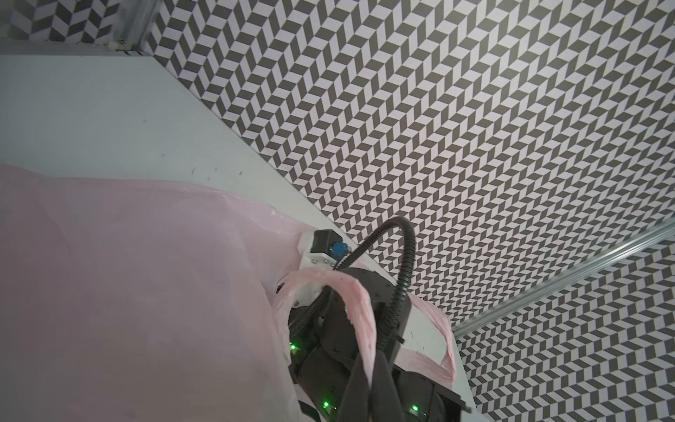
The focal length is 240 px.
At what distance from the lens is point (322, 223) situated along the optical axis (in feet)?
1.989

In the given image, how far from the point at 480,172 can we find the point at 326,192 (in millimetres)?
402

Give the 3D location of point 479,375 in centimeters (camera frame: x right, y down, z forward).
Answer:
(40.6, 47.7, 82.0)

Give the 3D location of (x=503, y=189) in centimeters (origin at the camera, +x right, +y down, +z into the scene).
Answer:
(38.0, -9.9, 63.3)

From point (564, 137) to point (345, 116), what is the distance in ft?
1.676

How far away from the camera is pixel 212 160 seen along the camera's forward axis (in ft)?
1.381

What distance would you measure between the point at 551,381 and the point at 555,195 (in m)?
0.502

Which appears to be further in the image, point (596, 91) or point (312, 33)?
point (596, 91)

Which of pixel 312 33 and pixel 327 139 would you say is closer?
pixel 312 33

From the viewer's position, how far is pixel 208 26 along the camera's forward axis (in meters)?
0.443

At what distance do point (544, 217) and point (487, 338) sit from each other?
46.0cm

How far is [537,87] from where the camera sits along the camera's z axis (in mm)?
500

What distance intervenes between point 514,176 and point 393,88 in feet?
1.232

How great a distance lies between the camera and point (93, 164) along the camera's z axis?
0.278m

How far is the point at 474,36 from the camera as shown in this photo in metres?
0.457

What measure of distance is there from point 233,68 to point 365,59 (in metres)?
0.268

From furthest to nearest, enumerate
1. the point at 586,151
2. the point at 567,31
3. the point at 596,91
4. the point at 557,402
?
the point at 557,402 > the point at 586,151 > the point at 596,91 > the point at 567,31

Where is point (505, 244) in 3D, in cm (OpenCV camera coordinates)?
(44.4, 4.6, 73.5)

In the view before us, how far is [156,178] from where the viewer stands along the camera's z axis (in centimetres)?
32.9

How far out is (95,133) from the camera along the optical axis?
299 mm

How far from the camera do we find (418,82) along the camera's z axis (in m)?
0.499

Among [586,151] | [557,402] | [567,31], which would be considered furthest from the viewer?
[557,402]
